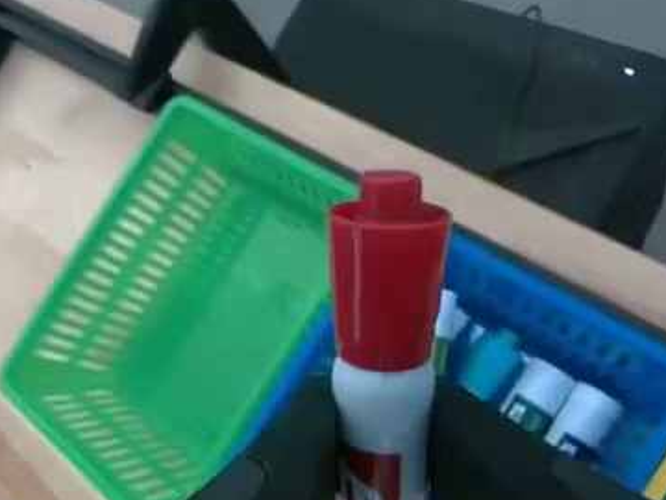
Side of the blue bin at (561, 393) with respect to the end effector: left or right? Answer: Right
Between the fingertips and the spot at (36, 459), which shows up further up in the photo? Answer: The fingertips
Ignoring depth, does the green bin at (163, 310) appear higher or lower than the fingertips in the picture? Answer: Higher
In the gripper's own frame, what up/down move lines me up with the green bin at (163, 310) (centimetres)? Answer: Down: 5.9 centimetres
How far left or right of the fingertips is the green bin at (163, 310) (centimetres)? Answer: Left: 9.1 centimetres
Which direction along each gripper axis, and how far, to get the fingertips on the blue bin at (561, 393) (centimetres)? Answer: Right: 7.7 centimetres / down: 5.5 centimetres / forward: 9.7 centimetres
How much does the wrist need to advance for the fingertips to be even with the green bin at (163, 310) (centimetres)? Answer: Approximately 18.6 centimetres
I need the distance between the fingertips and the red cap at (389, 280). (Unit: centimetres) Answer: Approximately 3.2 centimetres
